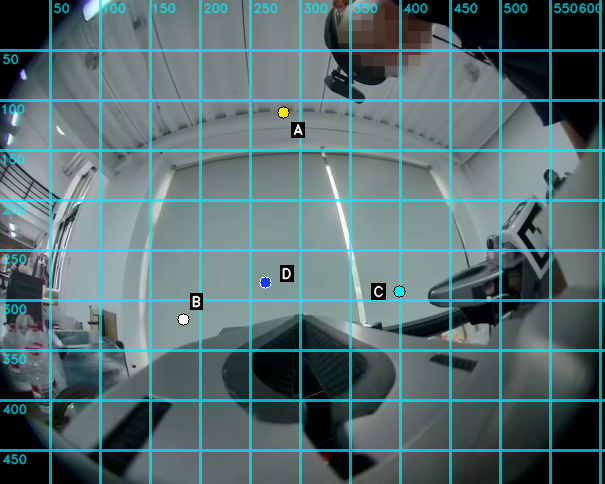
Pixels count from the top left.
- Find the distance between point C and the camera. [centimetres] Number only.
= 101.9
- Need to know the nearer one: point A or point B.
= point B
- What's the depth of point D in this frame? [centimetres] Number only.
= 96.9
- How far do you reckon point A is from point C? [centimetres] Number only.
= 211.2
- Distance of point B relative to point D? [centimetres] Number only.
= 73.1
